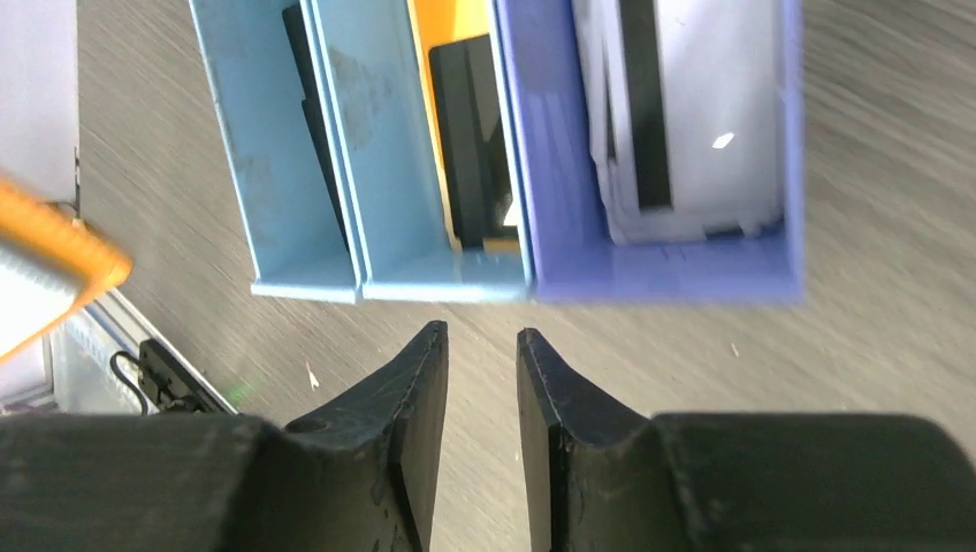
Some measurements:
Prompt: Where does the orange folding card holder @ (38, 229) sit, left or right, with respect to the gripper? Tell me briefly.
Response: In this image, the orange folding card holder @ (38, 229) sits on the gripper's left.

